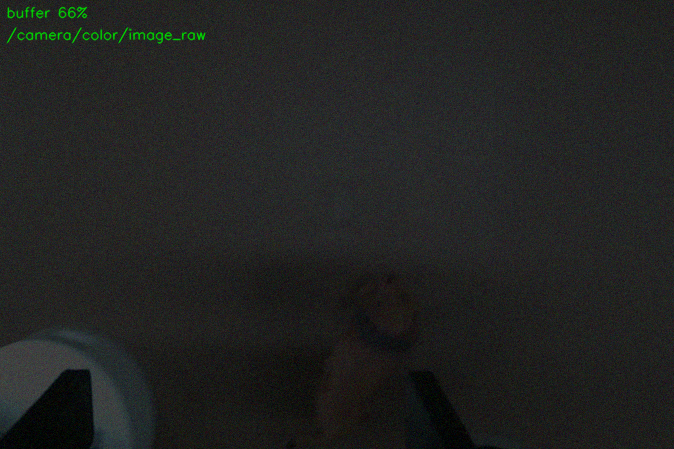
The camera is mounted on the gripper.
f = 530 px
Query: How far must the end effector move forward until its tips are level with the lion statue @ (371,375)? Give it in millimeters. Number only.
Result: 110
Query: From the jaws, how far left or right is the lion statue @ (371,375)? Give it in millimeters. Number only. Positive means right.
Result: 56
